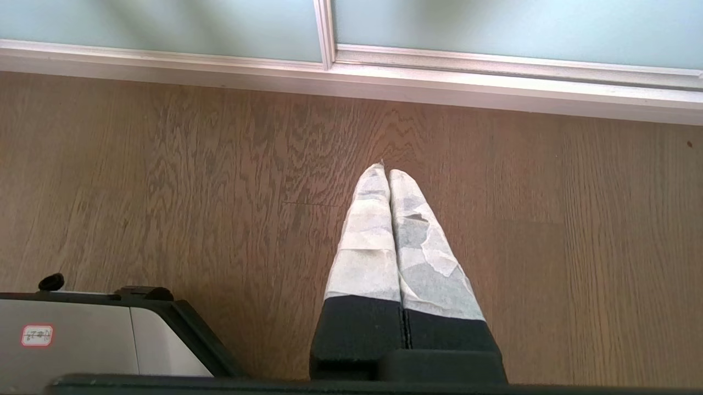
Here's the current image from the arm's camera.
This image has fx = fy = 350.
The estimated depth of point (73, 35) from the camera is 62 centimeters.
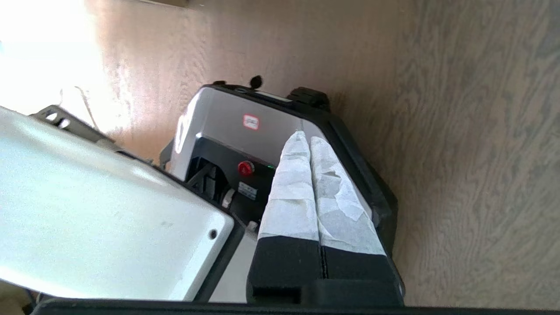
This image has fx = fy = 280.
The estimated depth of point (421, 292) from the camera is 66 centimeters.
